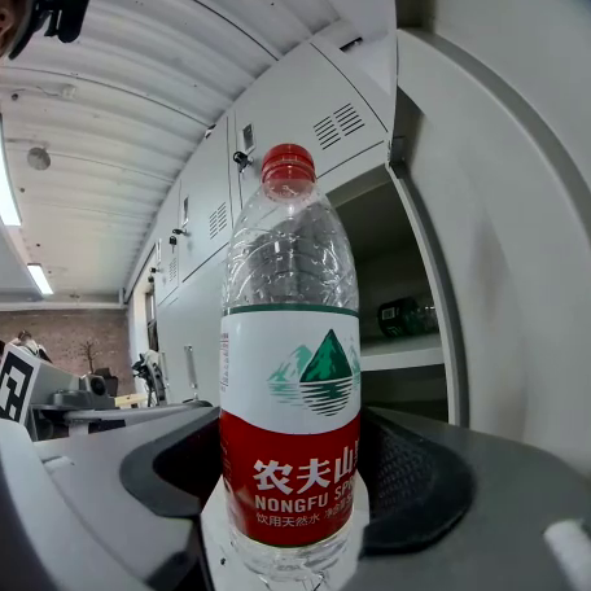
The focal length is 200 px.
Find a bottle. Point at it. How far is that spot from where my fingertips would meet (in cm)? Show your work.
Where the fingertips would meet: at (279, 400), depth ≈ 10.7 cm
Bottle: at (292, 300), depth ≈ 7.2 cm
Ahead = object depth - fingertip depth = 7.2 - 10.7 = -3.5 cm
Right of the fingertips ≈ 0.7 cm
Down from the fingertips ≈ -5.6 cm
Straight-line distance = √(ahead² + right² + down²) = √((-3.5)² + 0.7² + (-5.6)²) = 6.6 cm
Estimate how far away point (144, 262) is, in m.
2.491
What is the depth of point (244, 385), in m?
0.071
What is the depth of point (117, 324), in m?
3.316
